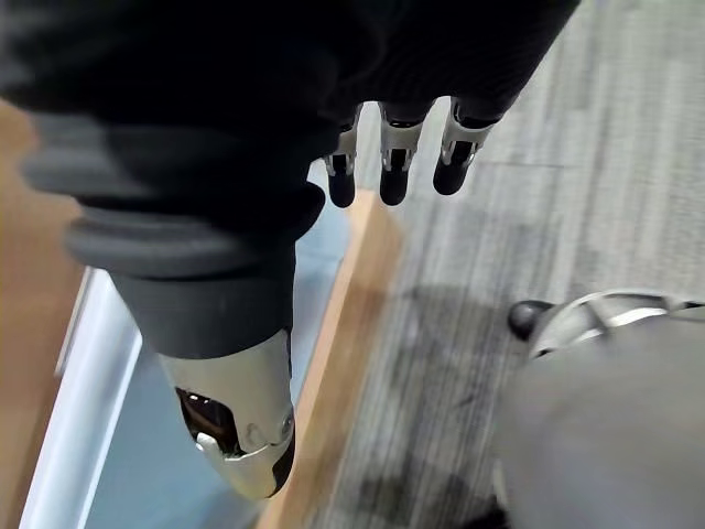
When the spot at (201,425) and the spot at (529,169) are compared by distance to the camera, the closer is the spot at (201,425).
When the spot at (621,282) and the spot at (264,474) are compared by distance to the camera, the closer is the spot at (264,474).
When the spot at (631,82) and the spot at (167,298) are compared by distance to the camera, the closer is the spot at (167,298).
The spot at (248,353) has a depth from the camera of 6 cm.
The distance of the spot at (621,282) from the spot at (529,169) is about 23 cm.
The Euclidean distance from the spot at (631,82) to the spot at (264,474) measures 78 cm.
